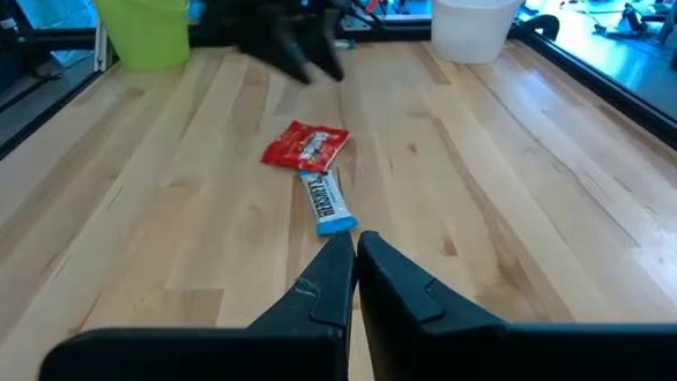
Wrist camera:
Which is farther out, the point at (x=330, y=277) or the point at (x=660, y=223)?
the point at (x=660, y=223)
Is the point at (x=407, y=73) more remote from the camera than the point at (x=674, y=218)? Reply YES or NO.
YES
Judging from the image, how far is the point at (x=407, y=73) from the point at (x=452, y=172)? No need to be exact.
269 millimetres
